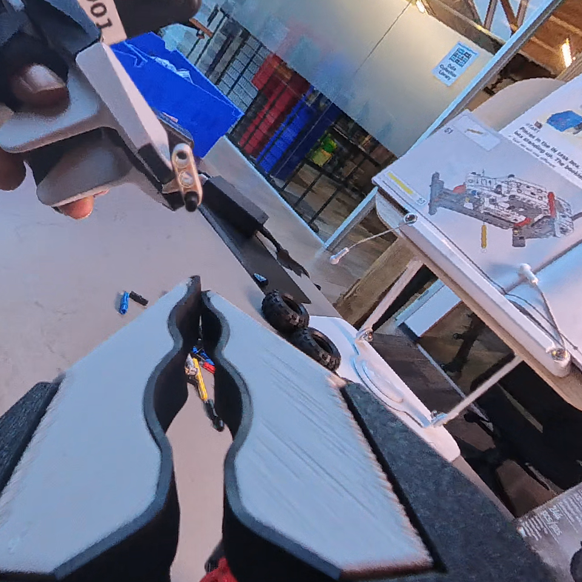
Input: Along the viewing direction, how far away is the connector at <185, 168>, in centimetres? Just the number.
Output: 18.7
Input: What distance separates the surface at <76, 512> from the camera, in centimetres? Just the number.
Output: 6.3
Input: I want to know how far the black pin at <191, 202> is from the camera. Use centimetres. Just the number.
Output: 19.0
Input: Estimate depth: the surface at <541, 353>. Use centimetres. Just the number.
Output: 47.5
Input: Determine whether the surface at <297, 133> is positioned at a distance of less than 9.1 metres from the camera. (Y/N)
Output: Y
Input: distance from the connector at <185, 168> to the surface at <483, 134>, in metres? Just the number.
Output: 0.488
